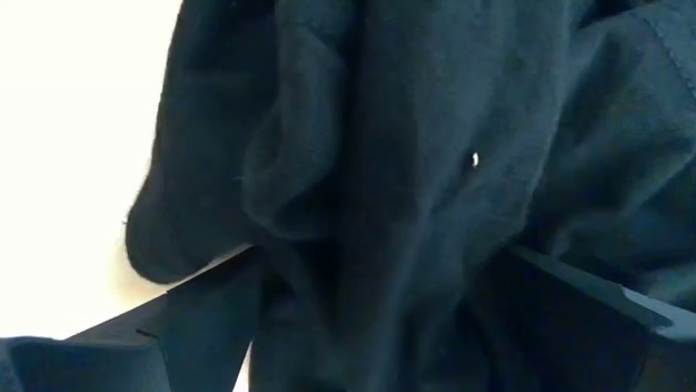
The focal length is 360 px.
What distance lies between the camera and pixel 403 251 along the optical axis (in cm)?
7.7

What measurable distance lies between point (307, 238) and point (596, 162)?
7.8 cm

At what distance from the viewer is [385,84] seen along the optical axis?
71mm

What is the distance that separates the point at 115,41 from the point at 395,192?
0.092 meters

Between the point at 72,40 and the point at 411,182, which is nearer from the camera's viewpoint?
the point at 411,182

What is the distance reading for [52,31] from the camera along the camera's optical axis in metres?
0.097

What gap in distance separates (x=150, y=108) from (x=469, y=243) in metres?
0.097

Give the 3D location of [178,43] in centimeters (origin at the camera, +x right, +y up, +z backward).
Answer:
(-4.4, 3.9, -9.3)

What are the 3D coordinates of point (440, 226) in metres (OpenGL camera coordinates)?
(0.021, -0.007, -0.083)

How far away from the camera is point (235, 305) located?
0.087 meters

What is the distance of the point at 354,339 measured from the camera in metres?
0.087

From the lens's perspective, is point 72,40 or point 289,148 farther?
point 72,40

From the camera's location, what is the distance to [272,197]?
0.079 metres

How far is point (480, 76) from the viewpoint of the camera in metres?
0.074

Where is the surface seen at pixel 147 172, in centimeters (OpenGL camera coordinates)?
(-5.9, 0.7, -10.5)

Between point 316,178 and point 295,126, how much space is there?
0.012 meters

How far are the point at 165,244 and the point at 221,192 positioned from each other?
0.022 meters

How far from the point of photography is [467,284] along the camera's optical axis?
95 mm

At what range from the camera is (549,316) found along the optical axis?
0.267ft

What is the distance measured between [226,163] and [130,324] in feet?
0.151
